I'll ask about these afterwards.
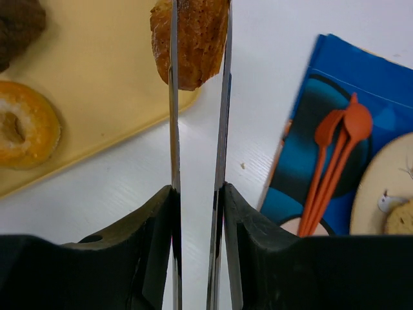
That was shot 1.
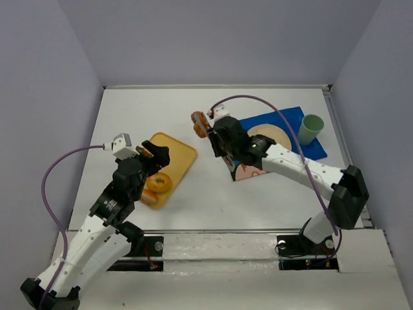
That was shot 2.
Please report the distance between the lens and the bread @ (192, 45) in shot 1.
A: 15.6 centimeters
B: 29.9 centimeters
A
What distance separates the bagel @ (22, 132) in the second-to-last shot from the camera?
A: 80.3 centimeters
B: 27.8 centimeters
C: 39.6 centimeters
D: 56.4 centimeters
B
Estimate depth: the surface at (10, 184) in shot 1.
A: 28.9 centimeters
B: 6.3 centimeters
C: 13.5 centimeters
A
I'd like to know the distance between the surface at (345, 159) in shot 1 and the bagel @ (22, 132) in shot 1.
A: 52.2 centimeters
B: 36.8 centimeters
B
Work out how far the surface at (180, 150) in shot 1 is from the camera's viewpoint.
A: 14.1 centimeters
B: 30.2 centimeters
B
